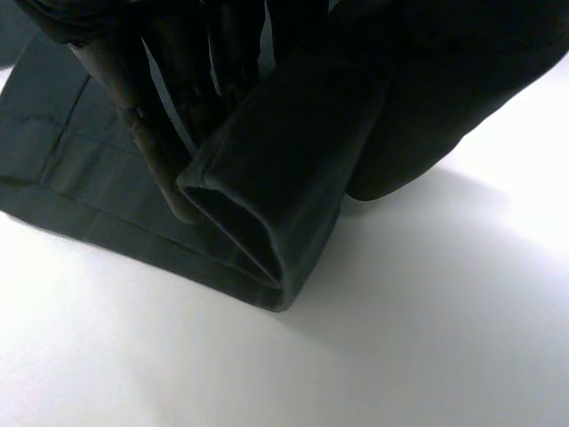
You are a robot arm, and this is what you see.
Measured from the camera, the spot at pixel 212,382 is 16.9 cm away.
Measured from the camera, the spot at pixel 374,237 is 19.0 cm away.
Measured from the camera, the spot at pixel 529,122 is 20.3 cm away.
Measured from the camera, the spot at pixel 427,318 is 17.2 cm away.
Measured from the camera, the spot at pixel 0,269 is 20.7 cm away.
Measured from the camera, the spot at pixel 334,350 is 17.0 cm away.
